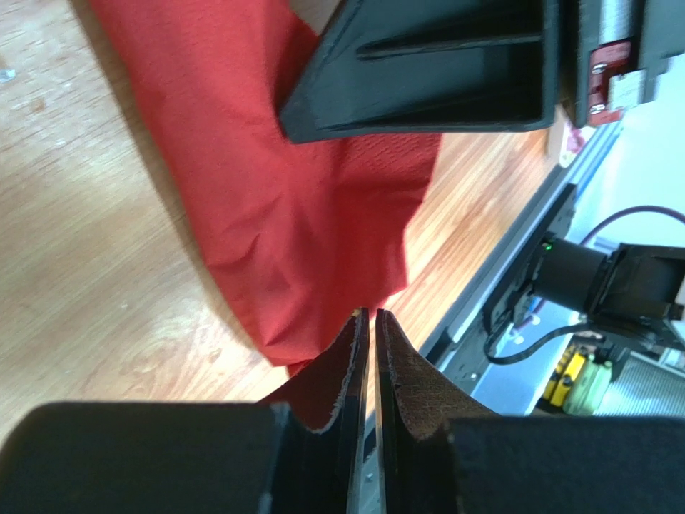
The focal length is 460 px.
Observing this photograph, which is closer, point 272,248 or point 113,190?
point 113,190

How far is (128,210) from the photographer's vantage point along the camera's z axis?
4.98 inches

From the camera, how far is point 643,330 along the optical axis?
14.49 inches

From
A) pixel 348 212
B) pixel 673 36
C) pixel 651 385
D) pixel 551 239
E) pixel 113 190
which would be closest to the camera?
pixel 673 36

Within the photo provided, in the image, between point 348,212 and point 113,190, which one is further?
point 348,212

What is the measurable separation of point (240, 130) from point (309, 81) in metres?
0.02

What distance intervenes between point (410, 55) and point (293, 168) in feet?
0.18

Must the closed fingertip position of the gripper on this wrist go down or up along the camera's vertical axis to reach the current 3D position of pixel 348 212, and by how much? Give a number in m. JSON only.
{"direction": "up", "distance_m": 0.037}

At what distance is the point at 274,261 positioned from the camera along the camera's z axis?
156 millimetres

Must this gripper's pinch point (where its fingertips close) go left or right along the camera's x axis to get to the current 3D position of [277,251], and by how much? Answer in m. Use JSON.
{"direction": "left", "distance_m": 0.031}

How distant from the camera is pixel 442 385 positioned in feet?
0.28

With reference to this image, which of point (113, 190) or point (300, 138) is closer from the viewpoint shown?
point (113, 190)

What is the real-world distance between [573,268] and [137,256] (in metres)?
0.39

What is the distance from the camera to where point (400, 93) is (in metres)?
0.13

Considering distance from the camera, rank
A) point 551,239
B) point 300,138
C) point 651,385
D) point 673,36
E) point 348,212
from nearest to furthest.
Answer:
point 673,36 < point 300,138 < point 348,212 < point 551,239 < point 651,385

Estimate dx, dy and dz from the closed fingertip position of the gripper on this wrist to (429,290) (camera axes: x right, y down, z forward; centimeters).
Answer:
(4.8, 0.1, 15.1)

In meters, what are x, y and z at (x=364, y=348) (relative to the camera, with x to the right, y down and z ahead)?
(0.005, 0.022, 0.109)

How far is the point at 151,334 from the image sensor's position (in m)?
0.15

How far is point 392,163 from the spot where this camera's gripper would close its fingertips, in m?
0.06

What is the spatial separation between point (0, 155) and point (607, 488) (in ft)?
0.40

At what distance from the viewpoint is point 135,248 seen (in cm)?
13.2

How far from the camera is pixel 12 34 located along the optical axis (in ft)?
0.31

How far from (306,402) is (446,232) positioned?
22.7 centimetres

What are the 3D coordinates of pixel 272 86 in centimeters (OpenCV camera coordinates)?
(-2.1, -5.1, 14.1)

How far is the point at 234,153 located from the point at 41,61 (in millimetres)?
46

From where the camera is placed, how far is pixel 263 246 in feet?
0.49

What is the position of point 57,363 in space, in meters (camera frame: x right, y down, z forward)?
(-0.075, 0.028, 0.127)
